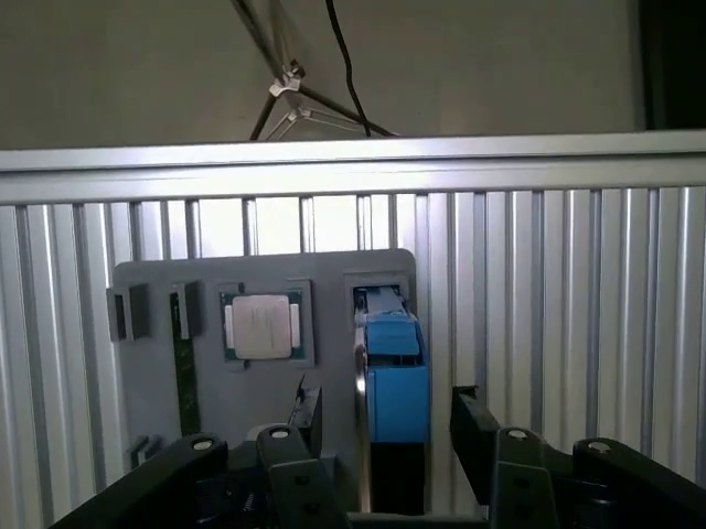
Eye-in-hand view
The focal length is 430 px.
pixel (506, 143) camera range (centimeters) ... 29.4
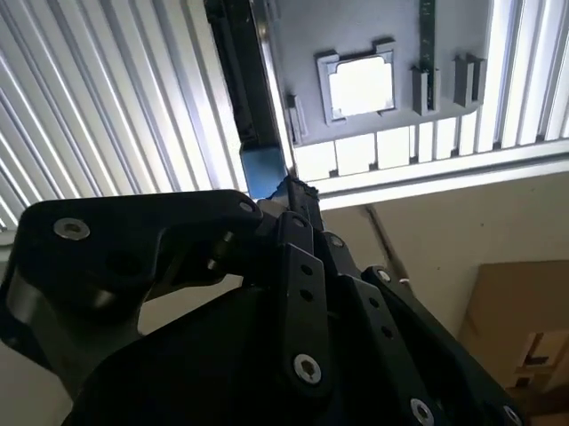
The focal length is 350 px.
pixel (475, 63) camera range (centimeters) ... 27.2
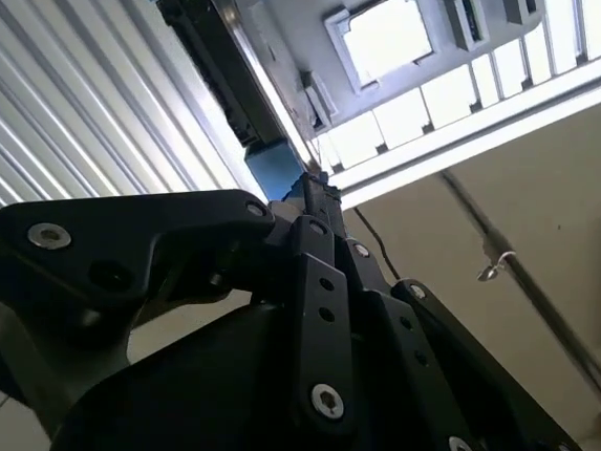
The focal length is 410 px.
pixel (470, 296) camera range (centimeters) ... 141.9
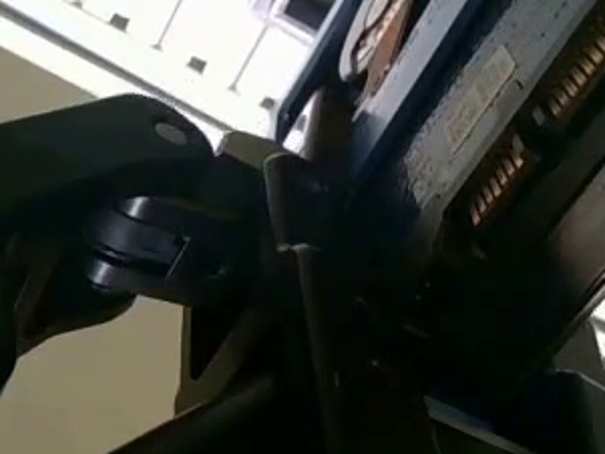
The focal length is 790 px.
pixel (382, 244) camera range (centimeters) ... 11.5
